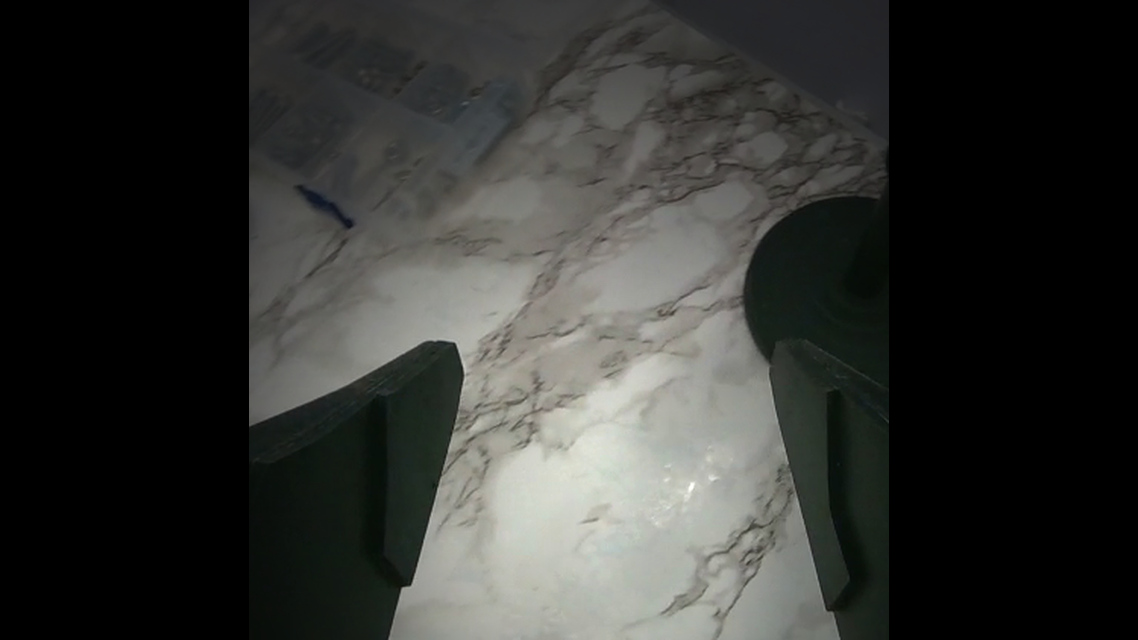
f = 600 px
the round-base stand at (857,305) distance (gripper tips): 17.4 centimetres
